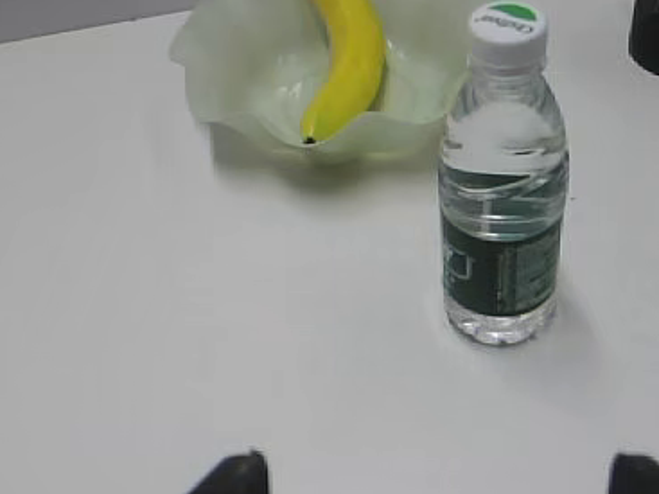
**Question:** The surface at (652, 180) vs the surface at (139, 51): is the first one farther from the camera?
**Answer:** no

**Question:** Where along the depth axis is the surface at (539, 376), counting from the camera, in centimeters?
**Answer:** ~42.8 centimetres

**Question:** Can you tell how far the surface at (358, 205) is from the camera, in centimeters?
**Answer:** ~53.3 centimetres

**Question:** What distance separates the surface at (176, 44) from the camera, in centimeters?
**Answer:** ~58.4 centimetres

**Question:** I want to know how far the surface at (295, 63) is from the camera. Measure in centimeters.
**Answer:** ~64.0 centimetres

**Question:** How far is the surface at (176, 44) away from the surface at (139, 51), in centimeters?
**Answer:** ~10.7 centimetres

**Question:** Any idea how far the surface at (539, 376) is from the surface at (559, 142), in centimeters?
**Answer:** ~12.5 centimetres

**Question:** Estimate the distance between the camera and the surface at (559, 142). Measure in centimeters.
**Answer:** ~36.7 centimetres

